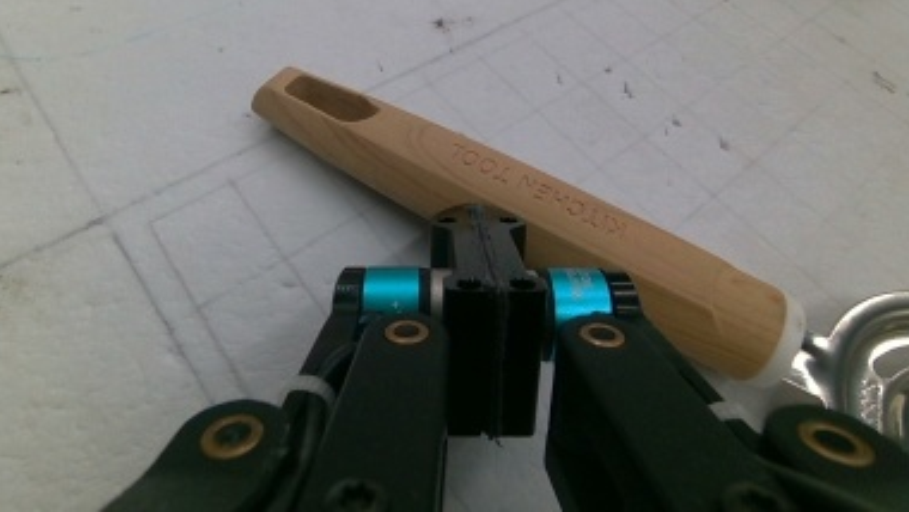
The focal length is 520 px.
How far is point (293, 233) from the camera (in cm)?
11.5
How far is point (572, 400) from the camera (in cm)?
6.5
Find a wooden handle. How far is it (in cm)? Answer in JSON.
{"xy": [723, 314], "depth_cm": 8.7}
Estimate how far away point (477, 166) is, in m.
0.10
